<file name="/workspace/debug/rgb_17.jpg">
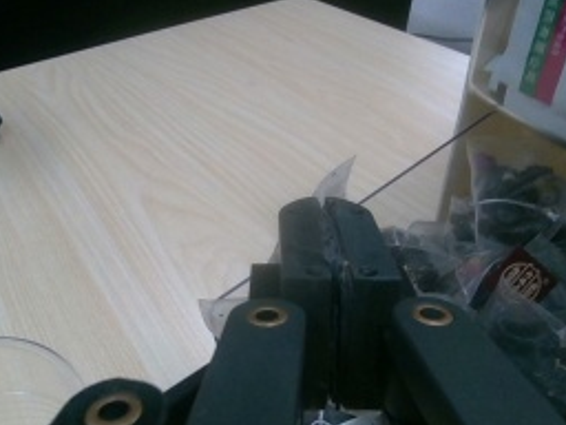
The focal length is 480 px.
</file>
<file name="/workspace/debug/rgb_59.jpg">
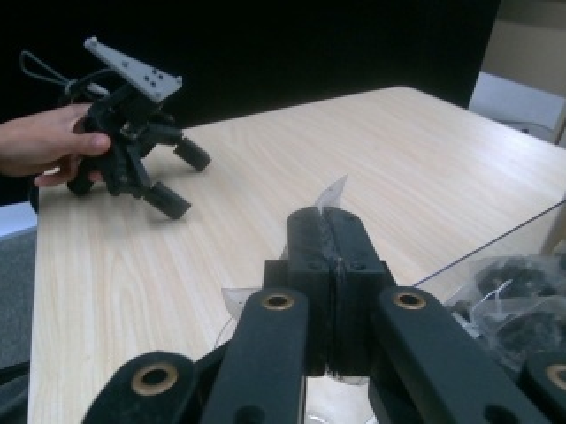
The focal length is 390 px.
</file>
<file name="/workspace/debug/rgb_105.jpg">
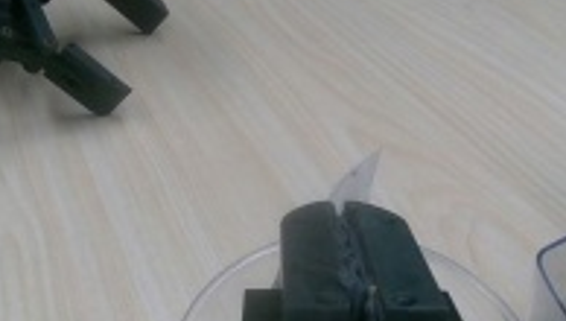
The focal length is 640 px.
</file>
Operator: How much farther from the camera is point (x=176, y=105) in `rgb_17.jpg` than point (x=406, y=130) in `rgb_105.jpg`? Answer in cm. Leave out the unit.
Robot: 7.0
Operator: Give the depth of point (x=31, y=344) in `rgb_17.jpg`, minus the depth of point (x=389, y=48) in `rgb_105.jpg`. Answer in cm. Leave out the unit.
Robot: -17.1
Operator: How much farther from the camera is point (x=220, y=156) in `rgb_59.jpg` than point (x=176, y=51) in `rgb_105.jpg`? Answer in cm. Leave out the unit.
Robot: 8.0
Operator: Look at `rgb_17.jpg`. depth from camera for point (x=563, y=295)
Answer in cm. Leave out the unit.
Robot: 17.4
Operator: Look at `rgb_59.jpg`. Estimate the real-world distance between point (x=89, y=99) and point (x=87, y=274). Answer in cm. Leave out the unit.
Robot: 17.3
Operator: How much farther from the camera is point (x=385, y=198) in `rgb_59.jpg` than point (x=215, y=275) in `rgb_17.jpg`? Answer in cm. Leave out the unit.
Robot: 13.1
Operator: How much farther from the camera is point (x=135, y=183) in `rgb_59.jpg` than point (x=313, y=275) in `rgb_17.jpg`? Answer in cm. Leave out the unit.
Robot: 26.5
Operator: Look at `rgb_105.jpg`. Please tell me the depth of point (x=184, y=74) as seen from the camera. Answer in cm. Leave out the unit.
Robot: 37.3
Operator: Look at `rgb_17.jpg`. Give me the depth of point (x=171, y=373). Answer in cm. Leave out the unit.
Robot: 21.7
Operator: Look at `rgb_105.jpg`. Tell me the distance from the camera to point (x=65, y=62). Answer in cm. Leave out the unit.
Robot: 31.7
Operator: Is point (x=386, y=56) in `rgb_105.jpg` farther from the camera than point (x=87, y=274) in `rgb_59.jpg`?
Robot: yes
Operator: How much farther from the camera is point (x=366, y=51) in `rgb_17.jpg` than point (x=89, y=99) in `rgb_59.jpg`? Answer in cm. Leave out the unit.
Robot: 10.6
